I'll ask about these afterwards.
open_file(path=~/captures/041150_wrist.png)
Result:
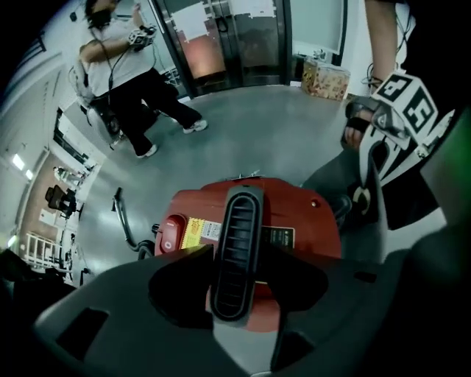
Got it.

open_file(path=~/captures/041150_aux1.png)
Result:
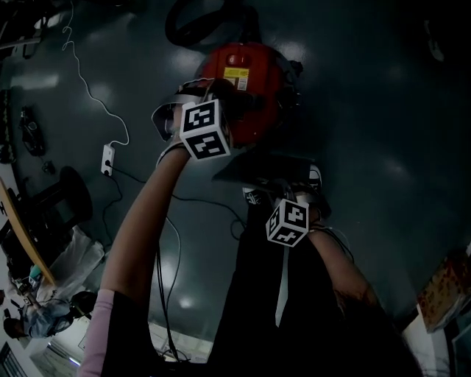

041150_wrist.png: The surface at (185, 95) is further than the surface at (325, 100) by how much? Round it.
Roughly 53 cm farther from the camera.
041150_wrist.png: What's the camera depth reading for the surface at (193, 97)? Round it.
About 159 cm from the camera.
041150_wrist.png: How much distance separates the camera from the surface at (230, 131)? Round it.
Somewhere near 90 cm.
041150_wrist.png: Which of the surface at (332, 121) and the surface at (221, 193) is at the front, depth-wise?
Looks like the surface at (221, 193).
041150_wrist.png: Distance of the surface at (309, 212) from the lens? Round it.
That's 12 cm.
